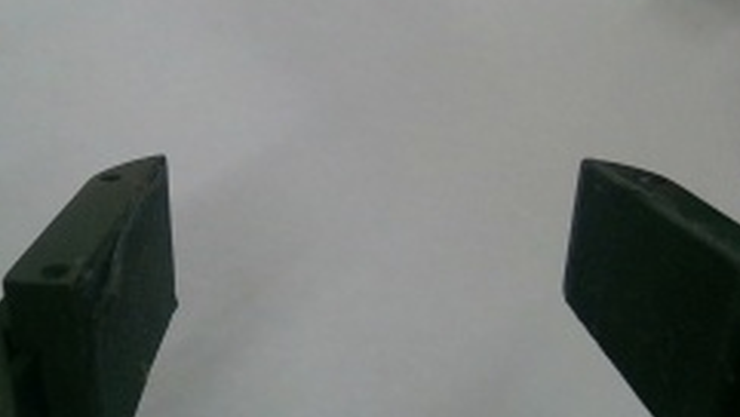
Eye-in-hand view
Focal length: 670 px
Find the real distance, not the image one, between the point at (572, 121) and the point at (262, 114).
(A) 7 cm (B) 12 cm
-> B
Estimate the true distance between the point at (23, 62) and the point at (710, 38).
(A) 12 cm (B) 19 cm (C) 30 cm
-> C
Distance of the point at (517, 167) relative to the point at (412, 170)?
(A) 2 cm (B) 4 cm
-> B
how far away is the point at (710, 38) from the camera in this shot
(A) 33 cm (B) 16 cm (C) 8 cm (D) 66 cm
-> A
